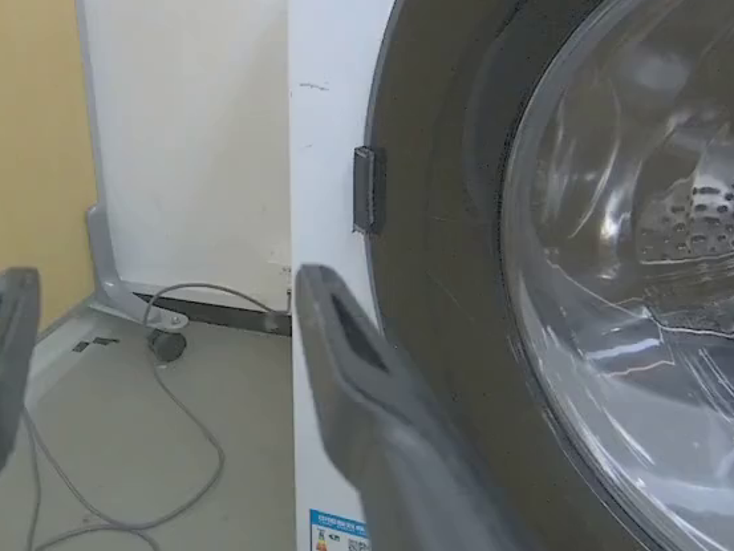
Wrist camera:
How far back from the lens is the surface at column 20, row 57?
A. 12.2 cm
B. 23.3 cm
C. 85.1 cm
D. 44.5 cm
C
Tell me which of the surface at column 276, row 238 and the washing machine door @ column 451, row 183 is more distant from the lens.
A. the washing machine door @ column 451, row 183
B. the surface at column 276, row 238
B
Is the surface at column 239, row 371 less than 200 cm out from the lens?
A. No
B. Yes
B
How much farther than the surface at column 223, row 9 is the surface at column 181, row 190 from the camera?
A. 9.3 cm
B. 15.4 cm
B
